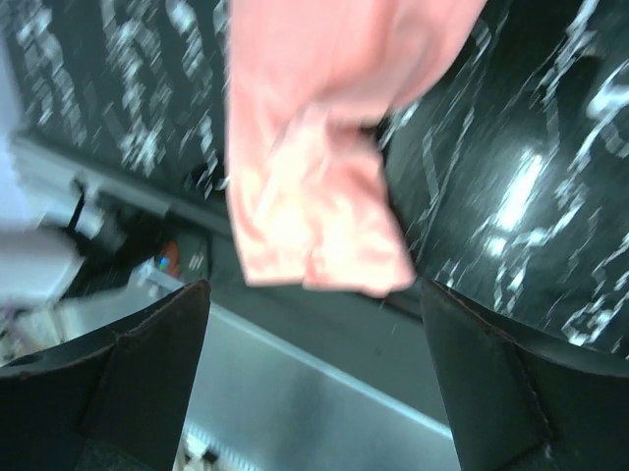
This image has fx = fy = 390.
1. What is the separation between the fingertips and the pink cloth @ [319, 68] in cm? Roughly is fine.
~22 centimeters
